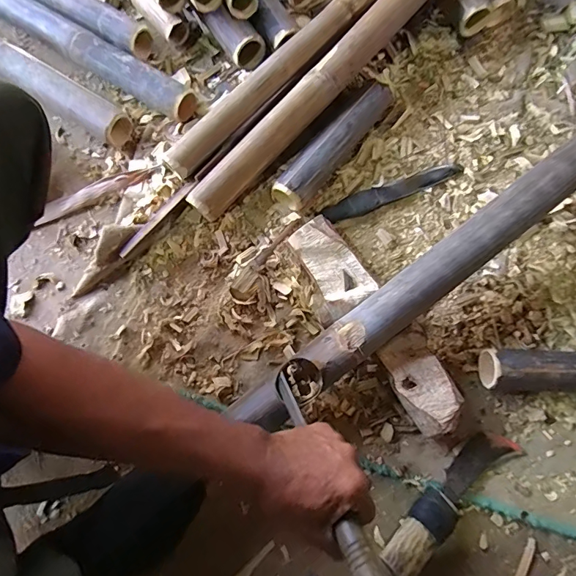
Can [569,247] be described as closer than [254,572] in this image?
No

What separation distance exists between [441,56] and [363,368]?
0.55 meters

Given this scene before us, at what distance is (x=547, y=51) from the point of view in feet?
2.38

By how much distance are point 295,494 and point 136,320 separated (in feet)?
1.15

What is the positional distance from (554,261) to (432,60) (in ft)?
1.29

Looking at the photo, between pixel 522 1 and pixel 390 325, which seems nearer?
pixel 390 325

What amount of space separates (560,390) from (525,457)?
0.10m

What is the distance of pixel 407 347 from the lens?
22.50 inches

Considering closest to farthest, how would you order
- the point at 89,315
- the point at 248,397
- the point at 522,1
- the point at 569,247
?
the point at 248,397 → the point at 89,315 → the point at 569,247 → the point at 522,1

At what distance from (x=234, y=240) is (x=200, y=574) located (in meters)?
0.44

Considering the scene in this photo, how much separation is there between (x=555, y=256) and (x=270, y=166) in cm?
46.7

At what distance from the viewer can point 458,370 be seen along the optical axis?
0.61 meters

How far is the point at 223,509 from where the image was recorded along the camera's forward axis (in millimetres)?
542

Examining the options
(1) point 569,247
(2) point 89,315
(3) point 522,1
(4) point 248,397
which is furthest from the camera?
(3) point 522,1

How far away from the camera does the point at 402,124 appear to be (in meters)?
0.68

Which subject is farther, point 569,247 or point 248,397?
point 569,247

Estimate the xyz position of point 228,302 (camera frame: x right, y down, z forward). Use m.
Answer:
(-0.088, 0.021, 0.602)

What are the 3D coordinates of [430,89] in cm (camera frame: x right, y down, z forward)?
(24.2, -33.7, 69.7)

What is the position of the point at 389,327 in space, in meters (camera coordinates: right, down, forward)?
(0.127, 0.049, 0.522)

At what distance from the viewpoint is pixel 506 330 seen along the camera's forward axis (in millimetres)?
623

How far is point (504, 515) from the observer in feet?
1.85

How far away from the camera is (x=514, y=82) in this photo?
71.3 cm

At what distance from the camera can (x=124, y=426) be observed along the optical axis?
1.017ft
